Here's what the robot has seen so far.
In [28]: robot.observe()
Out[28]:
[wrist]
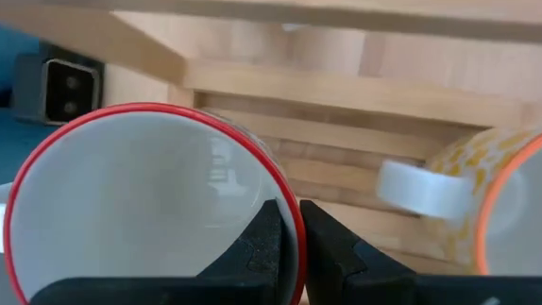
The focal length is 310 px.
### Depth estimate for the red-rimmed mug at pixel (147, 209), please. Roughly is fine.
0.13 metres

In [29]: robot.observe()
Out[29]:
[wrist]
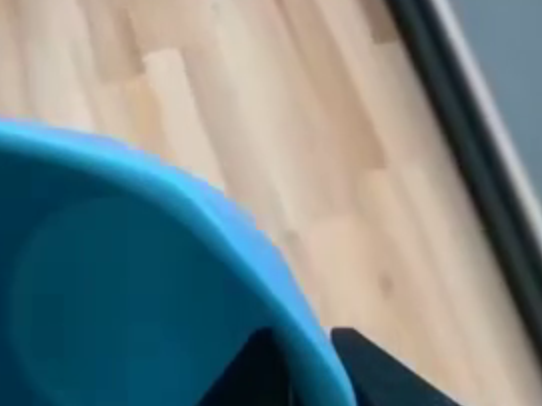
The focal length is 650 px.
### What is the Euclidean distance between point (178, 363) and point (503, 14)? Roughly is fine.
1.53 metres

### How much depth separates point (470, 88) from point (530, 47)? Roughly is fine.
1.10 metres

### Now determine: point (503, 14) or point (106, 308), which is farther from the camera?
point (503, 14)

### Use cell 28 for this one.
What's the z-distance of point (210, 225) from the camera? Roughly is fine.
0.14 metres

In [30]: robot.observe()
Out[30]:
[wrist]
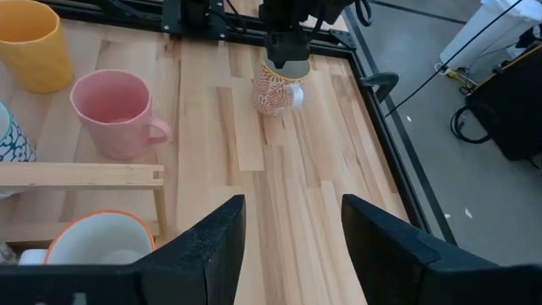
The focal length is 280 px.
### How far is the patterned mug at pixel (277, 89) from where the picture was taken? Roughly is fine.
0.46 metres

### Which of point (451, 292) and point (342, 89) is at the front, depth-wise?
point (451, 292)

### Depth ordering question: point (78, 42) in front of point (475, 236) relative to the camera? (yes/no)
yes

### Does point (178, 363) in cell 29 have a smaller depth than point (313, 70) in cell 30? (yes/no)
yes

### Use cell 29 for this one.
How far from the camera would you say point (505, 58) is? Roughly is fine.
1.47 metres

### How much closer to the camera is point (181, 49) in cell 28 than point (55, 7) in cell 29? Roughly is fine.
0.16 metres

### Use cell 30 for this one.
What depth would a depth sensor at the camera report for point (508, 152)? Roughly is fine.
2.07 metres

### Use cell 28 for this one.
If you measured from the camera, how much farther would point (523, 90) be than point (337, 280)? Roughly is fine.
0.13 metres

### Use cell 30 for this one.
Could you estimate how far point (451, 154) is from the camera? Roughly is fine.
1.95 metres

